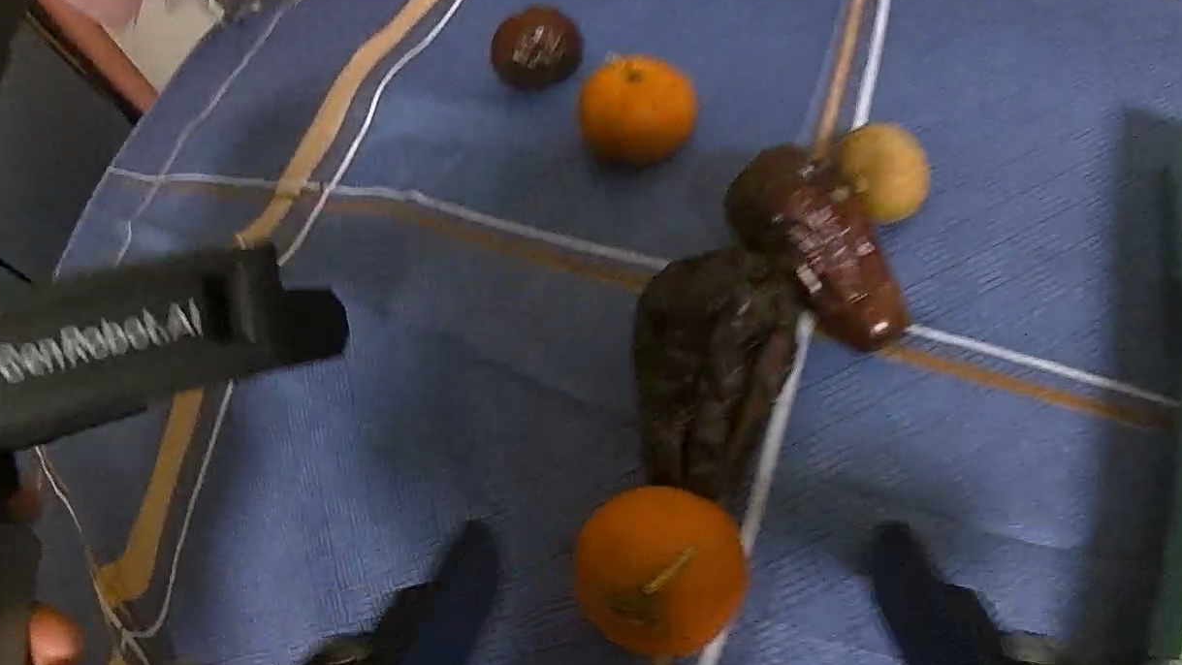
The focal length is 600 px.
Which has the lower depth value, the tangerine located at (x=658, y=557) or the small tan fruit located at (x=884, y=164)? tangerine
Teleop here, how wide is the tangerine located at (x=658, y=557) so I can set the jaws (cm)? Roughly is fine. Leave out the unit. 3
